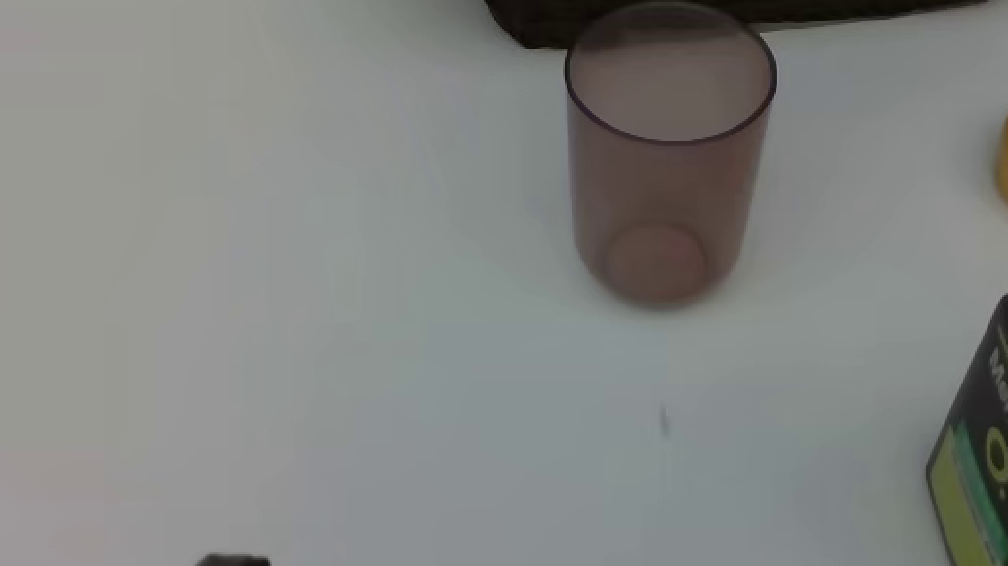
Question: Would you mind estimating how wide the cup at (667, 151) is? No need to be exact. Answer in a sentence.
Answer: From the image, the width of the cup at (667, 151) is estimated at 6cm.

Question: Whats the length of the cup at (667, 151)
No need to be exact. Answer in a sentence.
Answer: End to end, the cup at (667, 151) spans about 11cm.

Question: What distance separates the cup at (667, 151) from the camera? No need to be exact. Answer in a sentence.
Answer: The z-distance from the camera to the cup at (667, 151) is 35cm.

